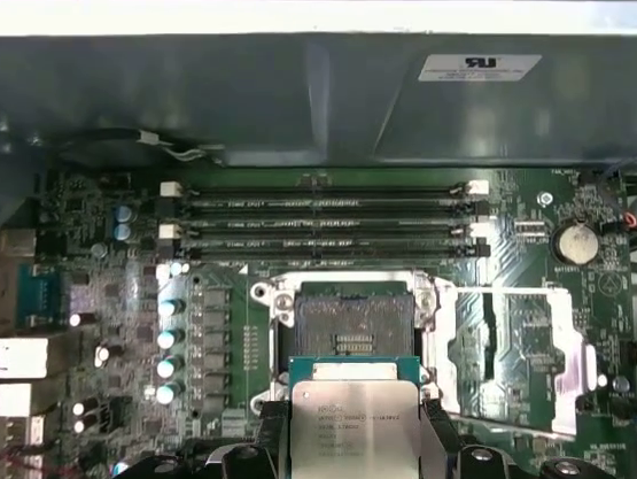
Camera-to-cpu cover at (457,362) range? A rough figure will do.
23 cm
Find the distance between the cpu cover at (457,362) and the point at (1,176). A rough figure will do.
21 cm
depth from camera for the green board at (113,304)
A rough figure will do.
23 cm
